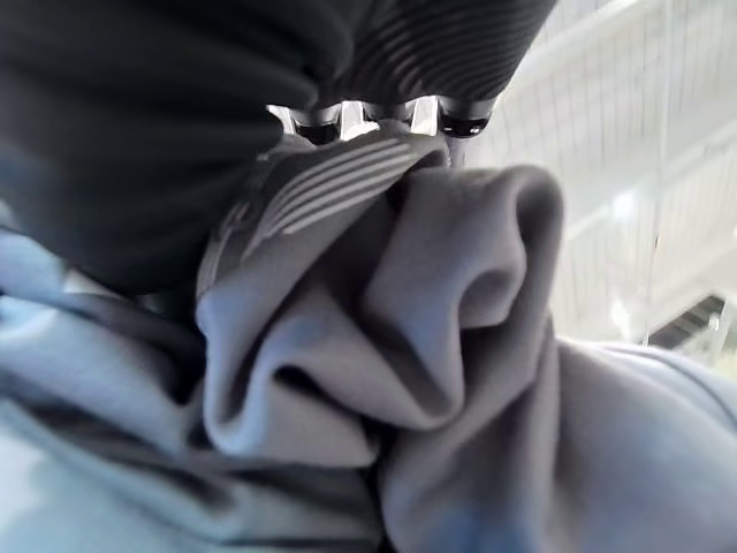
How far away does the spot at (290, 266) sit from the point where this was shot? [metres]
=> 0.067
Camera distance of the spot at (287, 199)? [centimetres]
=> 6.9
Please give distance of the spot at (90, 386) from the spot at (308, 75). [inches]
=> 2.7
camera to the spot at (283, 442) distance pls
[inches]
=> 2.5
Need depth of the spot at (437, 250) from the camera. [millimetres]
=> 67
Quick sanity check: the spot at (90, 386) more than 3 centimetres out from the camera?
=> yes
